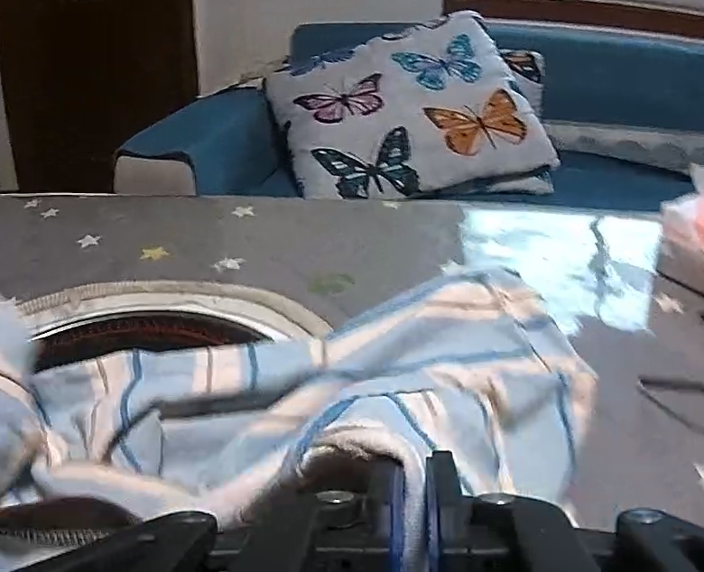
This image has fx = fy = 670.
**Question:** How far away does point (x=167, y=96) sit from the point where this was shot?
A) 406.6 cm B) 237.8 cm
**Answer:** B

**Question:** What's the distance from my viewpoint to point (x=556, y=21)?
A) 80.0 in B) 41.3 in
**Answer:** A

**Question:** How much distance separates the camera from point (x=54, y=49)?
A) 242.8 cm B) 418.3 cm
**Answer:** A

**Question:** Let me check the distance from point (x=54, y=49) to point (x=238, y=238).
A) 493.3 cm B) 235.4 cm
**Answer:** B

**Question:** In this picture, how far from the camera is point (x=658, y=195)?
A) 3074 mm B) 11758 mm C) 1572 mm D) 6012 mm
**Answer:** C

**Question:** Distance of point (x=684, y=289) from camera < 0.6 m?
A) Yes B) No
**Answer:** A

